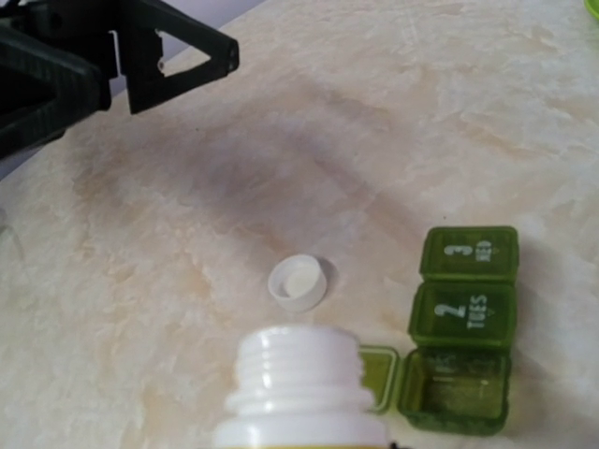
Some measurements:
Of the white bottle near column 300, row 397 and the white round cap near column 296, row 281, the camera is farther from the white round cap.
The real-world distance between the white round cap near column 296, row 281 and the white bottle near column 300, row 397 is approximately 179 millimeters.
